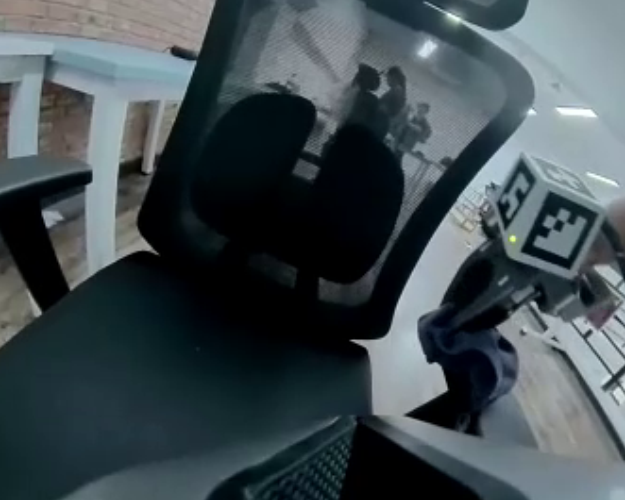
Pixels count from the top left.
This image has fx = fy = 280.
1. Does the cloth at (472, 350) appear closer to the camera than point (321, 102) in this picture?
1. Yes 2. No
1
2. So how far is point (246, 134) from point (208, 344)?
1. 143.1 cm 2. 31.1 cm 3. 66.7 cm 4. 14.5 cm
2
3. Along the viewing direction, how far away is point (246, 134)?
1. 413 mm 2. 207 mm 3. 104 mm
1
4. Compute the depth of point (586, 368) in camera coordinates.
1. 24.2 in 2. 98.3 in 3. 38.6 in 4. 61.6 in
4
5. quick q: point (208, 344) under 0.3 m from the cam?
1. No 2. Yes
1
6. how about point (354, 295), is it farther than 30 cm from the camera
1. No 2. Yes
2
